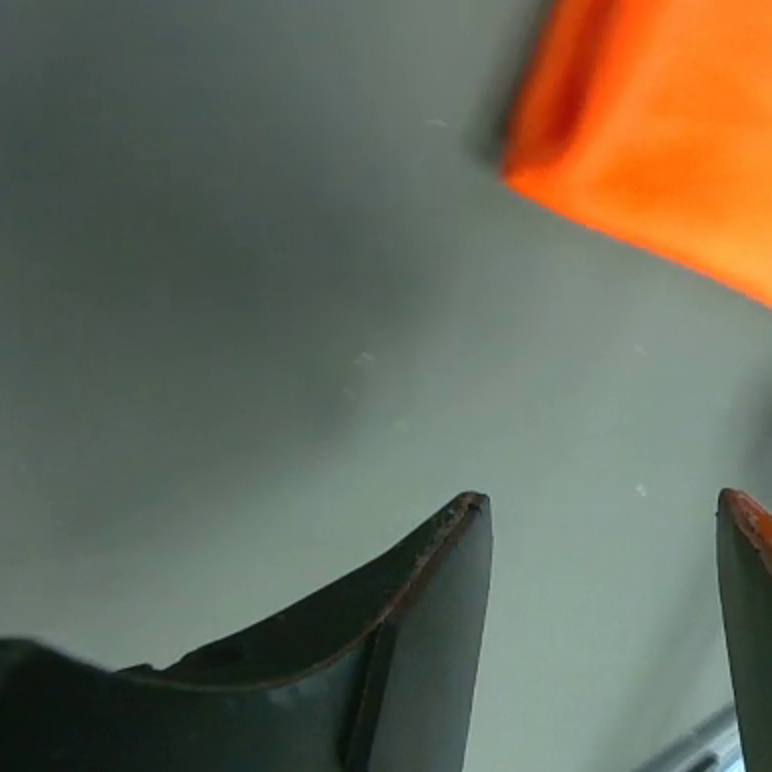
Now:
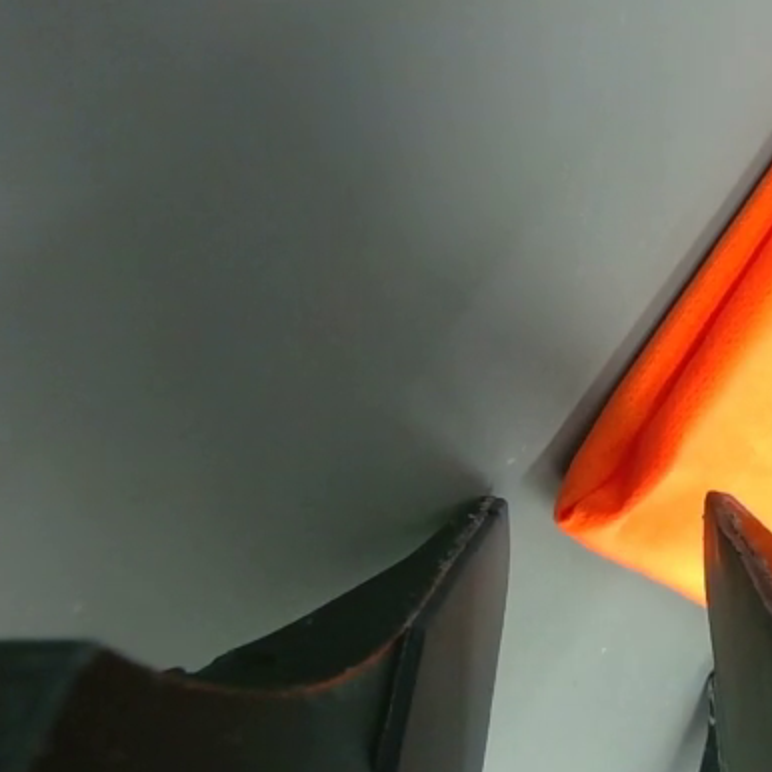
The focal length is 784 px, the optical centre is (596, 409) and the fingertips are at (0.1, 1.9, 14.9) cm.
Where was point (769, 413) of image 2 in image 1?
[758, 42]
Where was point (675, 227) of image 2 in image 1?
out of view
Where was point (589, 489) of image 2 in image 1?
[532, 146]
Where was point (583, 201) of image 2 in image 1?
out of view
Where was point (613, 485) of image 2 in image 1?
[556, 135]
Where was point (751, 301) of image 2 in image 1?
out of view
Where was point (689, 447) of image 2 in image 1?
[636, 82]
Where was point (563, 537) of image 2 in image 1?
[516, 198]
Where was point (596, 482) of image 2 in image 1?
[539, 139]
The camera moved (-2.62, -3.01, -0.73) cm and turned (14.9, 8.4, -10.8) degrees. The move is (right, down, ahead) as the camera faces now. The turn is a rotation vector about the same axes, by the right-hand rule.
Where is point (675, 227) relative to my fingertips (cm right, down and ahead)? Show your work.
Match in image 1: out of view, so can't triangulate
Estimated depth: about 15.4 cm
Right of the camera = (x - centre x) * depth / focal length = (675 - 596) * 15.4 / 784 = 1.6 cm
Down from the camera = (y - centre y) * depth / focal length = (227 - 409) * 15.4 / 784 = -3.6 cm
Offset = (right, down, depth) - fingertips = (1.6, -3.6, 15.4) - (0.1, 1.9, 14.9) = (1.5, -5.5, 0.5) cm
Between the fingers? no
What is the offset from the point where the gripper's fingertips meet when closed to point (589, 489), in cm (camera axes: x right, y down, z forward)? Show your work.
Match in image 1: (532, 146)
Lens distortion: small
Without the rotation = (532, 146) rotated by (-14.9, -8.4, 10.8) degrees = (451, 338)
Parallax in y = 338 - 489 = -151 px
Pixels from centre = 338 - 409 = -71 px
Depth = (focal length * move down - pixels from centre * move ahead) / parallax = (784 * (-3.01) - (-71) * (-0.73)) / (-151) = (-2359.84 - 51.83) / (-151) = -2411.67 / (-151) = 16.0 cm
Right of the camera = (x - centre x) * depth / focal length = (589 - 596) * 16.0 / 784 = -0.1 cm
Down from the camera = (y - centre y) * depth / focal length = (489 - 409) * 16.0 / 784 = 1.6 cm
Offset = (right, down, depth) - fingertips = (-0.1, 1.6, 16.0) - (0.1, 1.9, 14.9) = (-0.2, -0.3, 1.1) cm
Between the fingers? maybe
